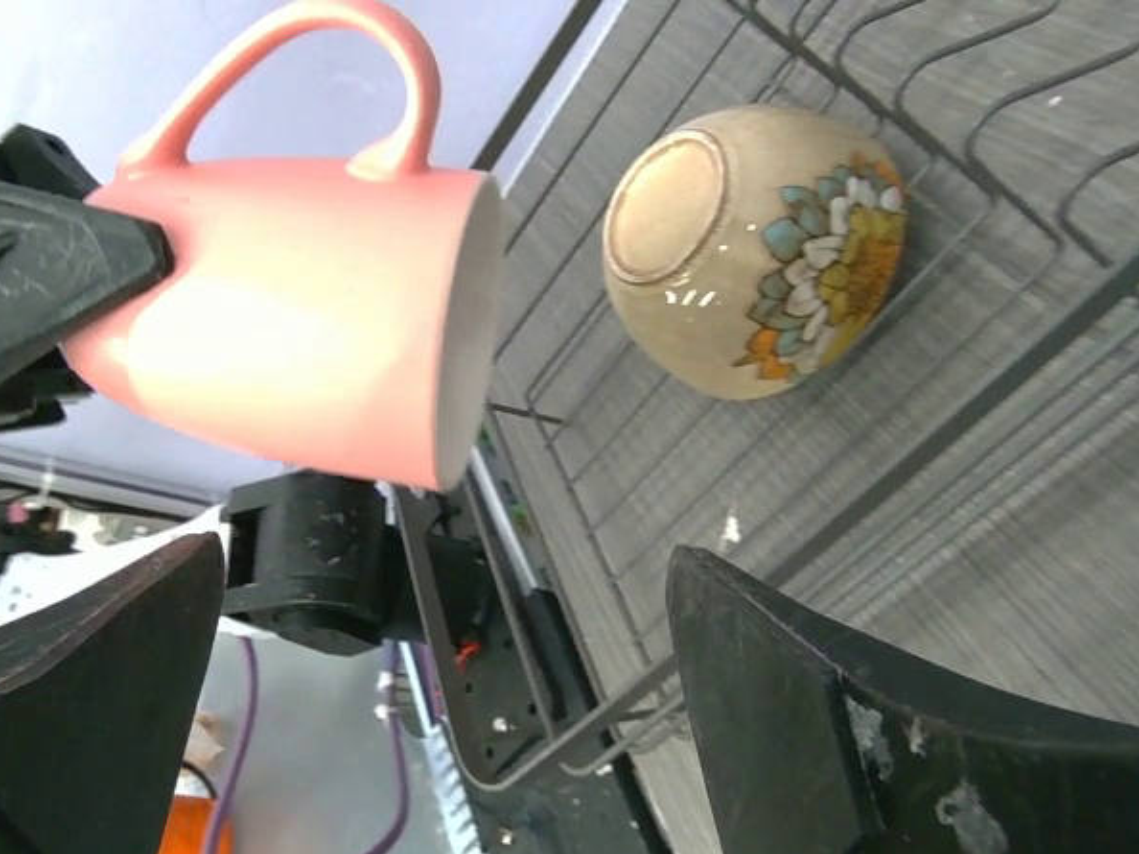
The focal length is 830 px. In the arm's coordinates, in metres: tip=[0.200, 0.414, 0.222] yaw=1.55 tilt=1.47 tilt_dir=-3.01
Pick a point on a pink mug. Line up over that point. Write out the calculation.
Pink mug: at (305, 350)
Going straight down, the gripper lands at: (992, 706)
Offset right in the picture ≈ -0.027 m
Offset up in the picture ≈ 0.054 m
Picture right, in the arm's axes = (cos(yaw), sin(yaw)) = (cos(1.55), sin(1.55)) = (0.021, 1.000)
Picture up, in the arm's axes = (-sin(yaw), cos(yaw)) = (-1.000, 0.021)
Move = offset right × picture right + offset up × picture up = -0.027 × (0.021, 1.000) + 0.054 × (-1.000, 0.021) = (-0.055, -0.026) m
New position = tip + move = (0.200, 0.414) + (-0.055, -0.026) = (0.145, 0.388) m
Distance to move = √((-0.055)² + (-0.026)²) = 0.061 m
Already lined up (within 0.02 m)? 0.061 ≥ 0.02, so no
